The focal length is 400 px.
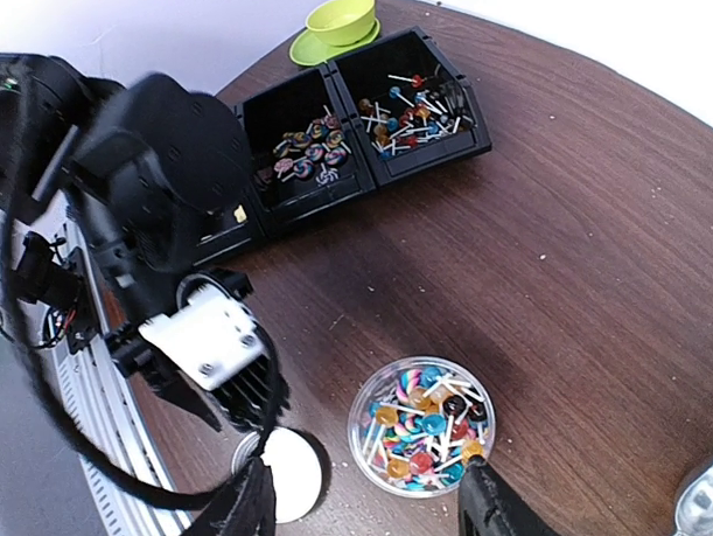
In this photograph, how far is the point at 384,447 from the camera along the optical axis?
0.222 meters

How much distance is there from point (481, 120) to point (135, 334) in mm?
340

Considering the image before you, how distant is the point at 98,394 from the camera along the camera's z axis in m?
0.414

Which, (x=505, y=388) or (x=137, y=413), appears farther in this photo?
(x=137, y=413)

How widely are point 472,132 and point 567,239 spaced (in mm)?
136

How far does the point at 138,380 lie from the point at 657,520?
1.751 ft

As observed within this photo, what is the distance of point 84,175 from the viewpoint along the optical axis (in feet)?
0.546

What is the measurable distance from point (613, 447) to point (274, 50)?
0.744 metres

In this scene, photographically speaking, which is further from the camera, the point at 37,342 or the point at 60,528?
the point at 37,342

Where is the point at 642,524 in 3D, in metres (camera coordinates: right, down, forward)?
(0.218, 0.197, 0.202)

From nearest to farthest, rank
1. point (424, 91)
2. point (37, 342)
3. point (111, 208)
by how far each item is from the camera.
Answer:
1. point (111, 208)
2. point (424, 91)
3. point (37, 342)

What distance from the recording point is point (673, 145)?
0.323 metres

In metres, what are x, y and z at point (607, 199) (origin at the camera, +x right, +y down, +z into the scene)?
(0.243, -0.066, 0.327)

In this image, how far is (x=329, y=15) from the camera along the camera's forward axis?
0.564m

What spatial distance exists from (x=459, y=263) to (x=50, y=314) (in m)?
0.632

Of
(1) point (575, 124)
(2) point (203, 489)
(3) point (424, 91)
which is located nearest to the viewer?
(2) point (203, 489)

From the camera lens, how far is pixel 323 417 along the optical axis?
1.066ft

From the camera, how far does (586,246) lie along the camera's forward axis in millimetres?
315

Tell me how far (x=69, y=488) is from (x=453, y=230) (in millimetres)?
565

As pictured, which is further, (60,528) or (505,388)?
(60,528)

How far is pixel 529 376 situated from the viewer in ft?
0.942

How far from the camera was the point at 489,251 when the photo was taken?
0.344 metres

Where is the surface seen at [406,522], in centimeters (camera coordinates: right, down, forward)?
(3.9, 19.9, 26.5)
